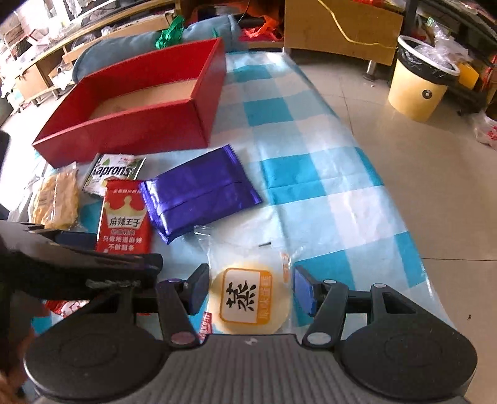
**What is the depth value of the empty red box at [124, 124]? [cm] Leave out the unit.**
21.3

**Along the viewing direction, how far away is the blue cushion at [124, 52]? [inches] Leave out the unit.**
12.6

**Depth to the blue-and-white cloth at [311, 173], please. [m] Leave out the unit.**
0.227

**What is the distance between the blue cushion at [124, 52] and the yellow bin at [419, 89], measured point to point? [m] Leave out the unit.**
0.871

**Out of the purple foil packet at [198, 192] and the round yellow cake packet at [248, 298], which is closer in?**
round yellow cake packet

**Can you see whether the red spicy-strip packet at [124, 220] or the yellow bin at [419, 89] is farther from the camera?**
yellow bin

